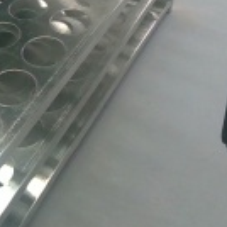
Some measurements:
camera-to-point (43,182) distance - 0.182 meters.
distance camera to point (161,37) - 0.278 meters.
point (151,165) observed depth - 0.211 meters.
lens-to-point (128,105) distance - 0.235 meters.
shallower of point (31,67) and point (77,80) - Point (31,67).
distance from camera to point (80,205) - 0.193 meters.
